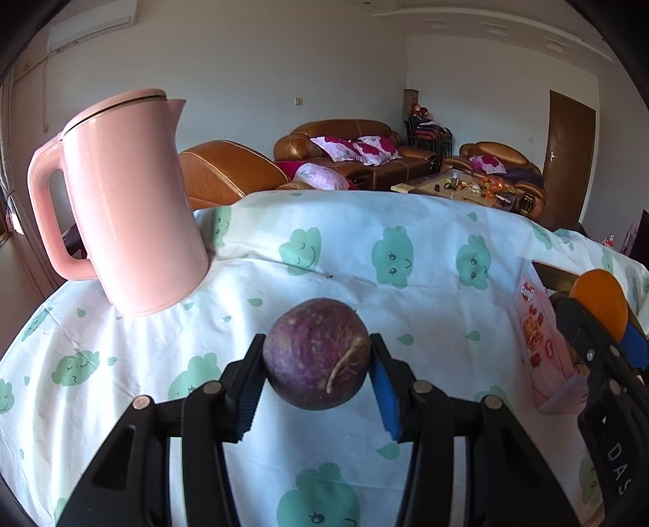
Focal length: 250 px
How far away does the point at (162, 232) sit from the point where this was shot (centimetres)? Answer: 20.3 centimetres.
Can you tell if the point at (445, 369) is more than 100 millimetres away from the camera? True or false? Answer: True.
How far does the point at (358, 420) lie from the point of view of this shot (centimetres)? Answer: 13.4 centimetres.
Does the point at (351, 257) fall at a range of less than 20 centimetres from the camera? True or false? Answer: False.
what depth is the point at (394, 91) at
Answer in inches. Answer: 123.6 inches.
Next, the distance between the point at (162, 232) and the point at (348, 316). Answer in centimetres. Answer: 20.1 centimetres.
